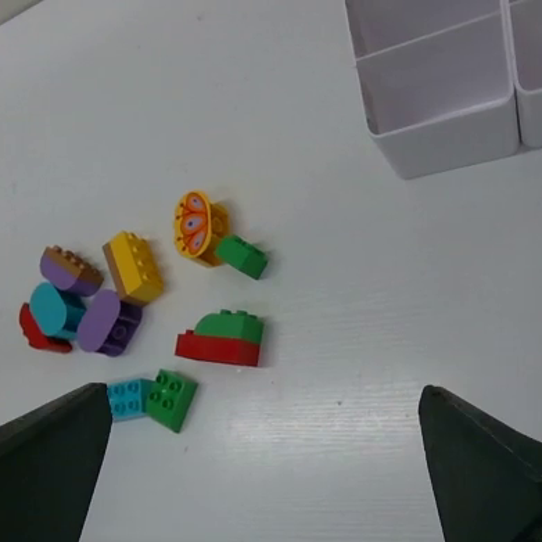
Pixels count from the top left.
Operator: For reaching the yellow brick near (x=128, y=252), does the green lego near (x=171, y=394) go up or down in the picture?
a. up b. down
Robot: a
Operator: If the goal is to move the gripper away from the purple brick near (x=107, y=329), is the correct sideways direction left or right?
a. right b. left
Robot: a
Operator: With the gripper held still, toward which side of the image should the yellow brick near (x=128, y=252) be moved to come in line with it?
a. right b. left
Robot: a
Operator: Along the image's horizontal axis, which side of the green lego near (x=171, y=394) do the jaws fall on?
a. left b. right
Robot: b
